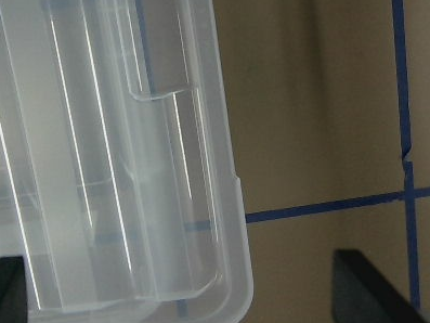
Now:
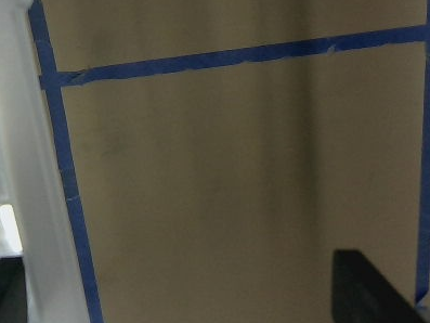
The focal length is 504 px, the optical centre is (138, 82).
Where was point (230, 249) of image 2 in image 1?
[262, 117]
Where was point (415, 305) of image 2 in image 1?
[402, 160]
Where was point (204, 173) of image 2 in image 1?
[241, 57]
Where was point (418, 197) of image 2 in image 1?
[395, 71]
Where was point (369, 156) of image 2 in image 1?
[357, 40]
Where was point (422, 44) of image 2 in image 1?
out of view
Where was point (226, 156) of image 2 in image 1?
[257, 43]
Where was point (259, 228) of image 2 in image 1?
[282, 99]
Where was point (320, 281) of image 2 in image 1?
[329, 142]
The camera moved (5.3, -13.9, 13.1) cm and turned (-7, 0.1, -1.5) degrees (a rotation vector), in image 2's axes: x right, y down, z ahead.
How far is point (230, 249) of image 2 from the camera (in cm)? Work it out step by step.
Match in image 1: (262, 117)
Lens distortion: small
Without the rotation = (262, 117) rotated by (7, -0.1, 1.5) degrees = (261, 59)
Shift in y = 59 − 249 = -190 px
Pixels from centre = 59 − 82 = -23 px
Depth = (focal length × move down − pixels from centre × move ahead) / shift = (504 × (-13.9) − (-23) × 13.1) / (-190) = (-7005.6 − (-301.3)) / (-190) = -6704.3 / (-190) = 35.3 cm
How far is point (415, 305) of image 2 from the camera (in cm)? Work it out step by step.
Match in image 1: (402, 160)
Lens distortion: small
Without the rotation = (402, 160) rotated by (7, -0.1, 1.5) degrees = (396, 105)
Shift in y = 105 − 305 = -200 px
Pixels from centre = 105 − 82 = 23 px
Depth = (focal length × move down − pixels from centre × move ahead) / shift = (504 × (-13.9) − 23 × 13.1) / (-200) = (-7005.6 − 301.3) / (-200) = -7306.9 / (-200) = 36.5 cm
